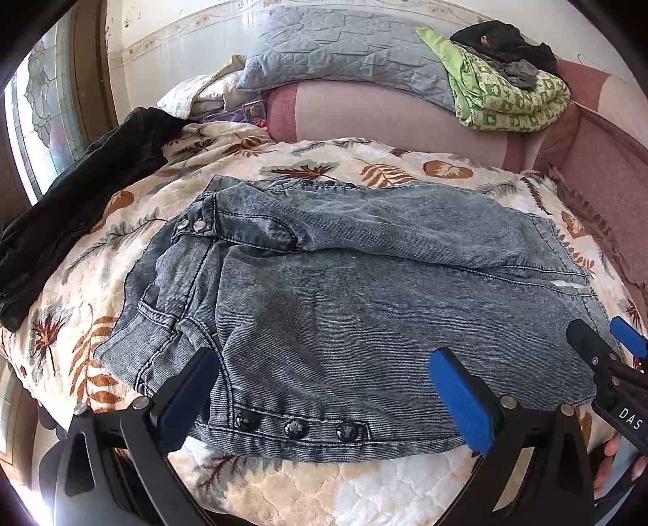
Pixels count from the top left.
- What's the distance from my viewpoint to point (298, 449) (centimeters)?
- 12.8 cm
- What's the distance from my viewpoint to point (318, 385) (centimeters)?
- 15.7 cm
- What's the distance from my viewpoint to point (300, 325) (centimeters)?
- 18.8 cm
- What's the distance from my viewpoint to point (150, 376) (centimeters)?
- 14.7 cm
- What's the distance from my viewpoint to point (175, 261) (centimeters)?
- 21.4 cm
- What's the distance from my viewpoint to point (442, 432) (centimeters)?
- 13.1 cm
